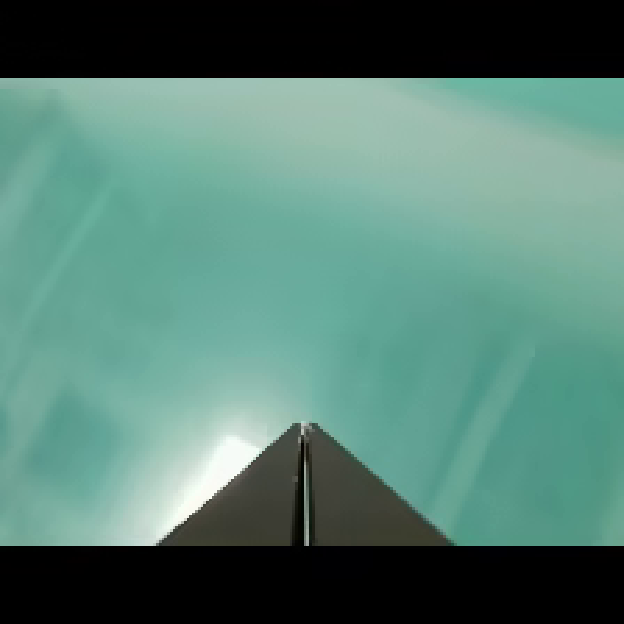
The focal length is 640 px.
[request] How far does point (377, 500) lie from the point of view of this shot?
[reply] 120 mm.
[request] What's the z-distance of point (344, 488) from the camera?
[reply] Approximately 126 mm.
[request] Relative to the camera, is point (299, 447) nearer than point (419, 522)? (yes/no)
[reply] No.
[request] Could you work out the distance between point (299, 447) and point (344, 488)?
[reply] It's about 26 mm.
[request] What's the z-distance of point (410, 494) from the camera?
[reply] Maybe 393 mm.
